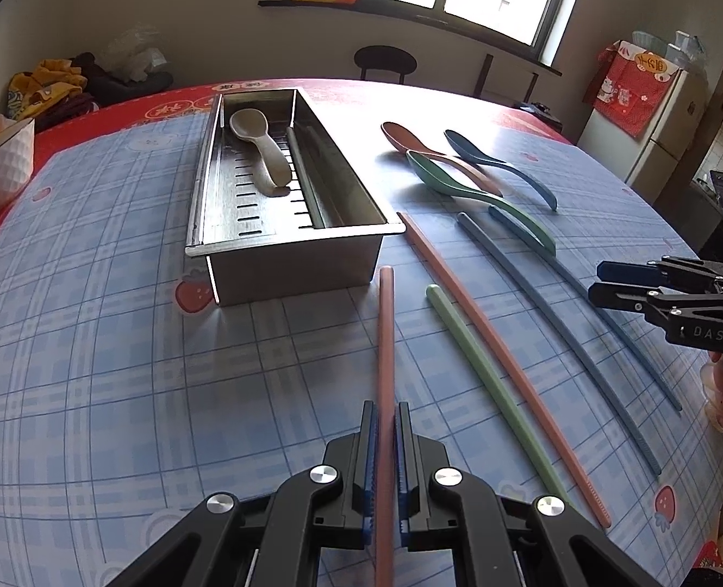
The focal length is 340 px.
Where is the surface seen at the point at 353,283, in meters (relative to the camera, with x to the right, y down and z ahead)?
(-0.004, -0.005, 0.175)

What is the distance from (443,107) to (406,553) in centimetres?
61.7

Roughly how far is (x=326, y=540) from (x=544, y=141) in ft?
2.27

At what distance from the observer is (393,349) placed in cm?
15.1

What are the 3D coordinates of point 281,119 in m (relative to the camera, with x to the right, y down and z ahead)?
(-0.092, -0.198, 0.336)

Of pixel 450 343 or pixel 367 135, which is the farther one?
pixel 367 135

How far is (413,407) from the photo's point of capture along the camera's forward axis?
0.438 ft

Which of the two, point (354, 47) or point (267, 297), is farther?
point (354, 47)

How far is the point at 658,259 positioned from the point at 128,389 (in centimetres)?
52.8

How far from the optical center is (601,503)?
101 mm

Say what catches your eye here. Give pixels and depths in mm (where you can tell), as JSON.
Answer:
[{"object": "steel tray", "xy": [289, 273], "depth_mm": 153}, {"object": "tablecloth", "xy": [114, 355], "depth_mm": 125}, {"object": "pink chopstick", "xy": [385, 337], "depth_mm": 154}, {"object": "green chopstick", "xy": [492, 380], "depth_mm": 143}, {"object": "tabletop", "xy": [87, 375]}, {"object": "beige spoon", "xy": [269, 154], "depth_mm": 235}]

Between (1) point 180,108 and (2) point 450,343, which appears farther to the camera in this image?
(1) point 180,108

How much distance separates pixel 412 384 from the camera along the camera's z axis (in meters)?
0.14

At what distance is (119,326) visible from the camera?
0.14 meters

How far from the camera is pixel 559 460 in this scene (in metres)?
0.12

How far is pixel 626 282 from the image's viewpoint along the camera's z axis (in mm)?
201

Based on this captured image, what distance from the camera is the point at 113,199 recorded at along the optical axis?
0.685 ft

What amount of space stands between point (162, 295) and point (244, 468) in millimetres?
100
